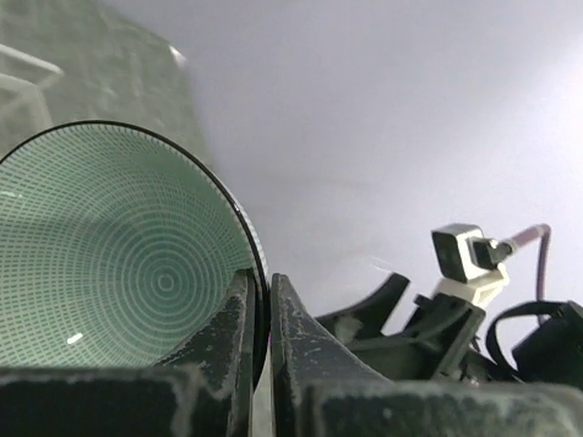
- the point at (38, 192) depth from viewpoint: 16.6 centimetres.
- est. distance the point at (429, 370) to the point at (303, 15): 63.9 centimetres.
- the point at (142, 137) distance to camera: 15.3 centimetres.
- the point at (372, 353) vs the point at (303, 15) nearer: The point at (372, 353).
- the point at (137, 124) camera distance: 63.3 centimetres.
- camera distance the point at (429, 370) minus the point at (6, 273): 14.9 centimetres.
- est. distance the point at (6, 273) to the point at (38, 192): 3.2 centimetres.
